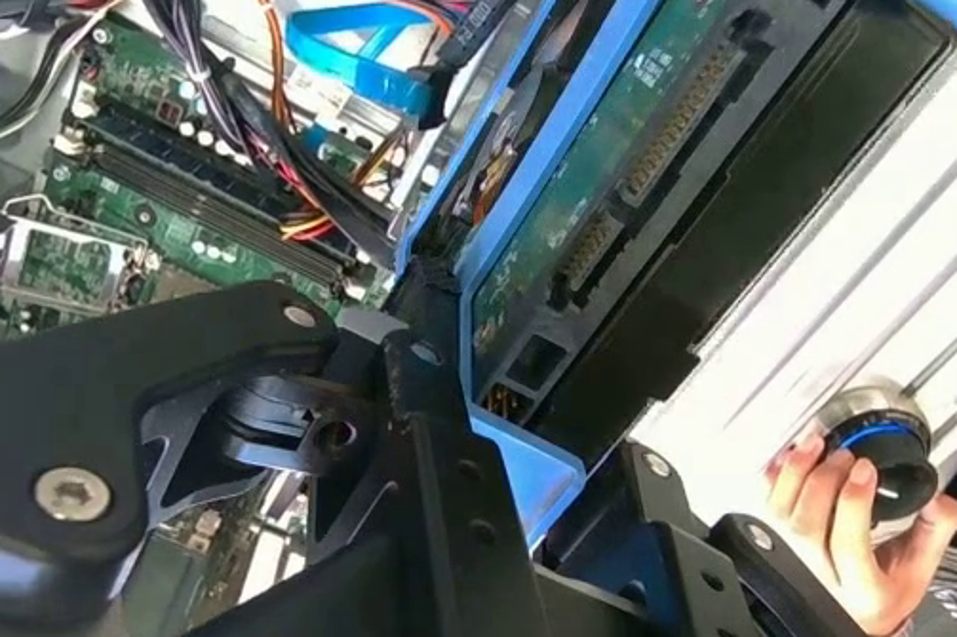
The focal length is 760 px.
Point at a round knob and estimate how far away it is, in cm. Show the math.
Pixel: (879, 445)
Edge pixels: (847, 391), (922, 507)
Apparent size = √((922 − 847)² + (507 − 391)²) = 138 px
Real size ≈ 7.7 cm
Depth = focal length × real size / apparent size = 760 × 7.7 / 138 = 42.4 cm
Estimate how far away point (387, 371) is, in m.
0.113
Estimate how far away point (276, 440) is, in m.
0.109
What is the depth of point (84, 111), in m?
0.339
